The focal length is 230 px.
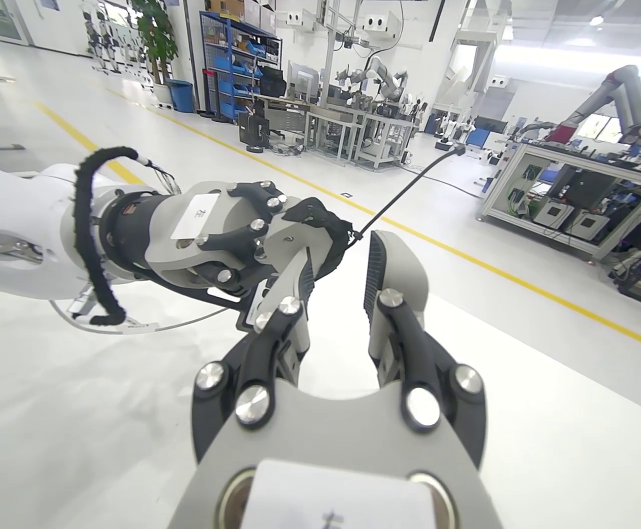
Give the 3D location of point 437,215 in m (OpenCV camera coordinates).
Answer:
(1.190, -0.381, 2.695)

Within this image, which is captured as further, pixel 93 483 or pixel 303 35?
pixel 303 35

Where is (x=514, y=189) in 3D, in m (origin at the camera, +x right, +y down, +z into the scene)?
(2.021, -0.665, 2.576)

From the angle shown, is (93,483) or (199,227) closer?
(199,227)

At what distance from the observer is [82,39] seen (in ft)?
13.09

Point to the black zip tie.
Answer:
(400, 194)

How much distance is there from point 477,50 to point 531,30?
1000mm

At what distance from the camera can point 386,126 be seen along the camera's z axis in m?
3.54

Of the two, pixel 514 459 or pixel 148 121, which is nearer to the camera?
pixel 514 459

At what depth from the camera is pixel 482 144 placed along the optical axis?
217.92 inches

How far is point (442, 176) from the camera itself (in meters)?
4.24

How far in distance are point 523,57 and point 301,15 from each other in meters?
4.50

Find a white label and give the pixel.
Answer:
(196,215)

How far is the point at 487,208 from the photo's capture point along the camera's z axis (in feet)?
8.98

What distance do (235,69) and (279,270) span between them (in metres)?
5.32

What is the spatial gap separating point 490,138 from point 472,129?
0.47 metres

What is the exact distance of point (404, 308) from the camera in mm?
84

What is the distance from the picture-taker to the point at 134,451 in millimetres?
197

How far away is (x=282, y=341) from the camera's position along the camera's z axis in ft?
0.24
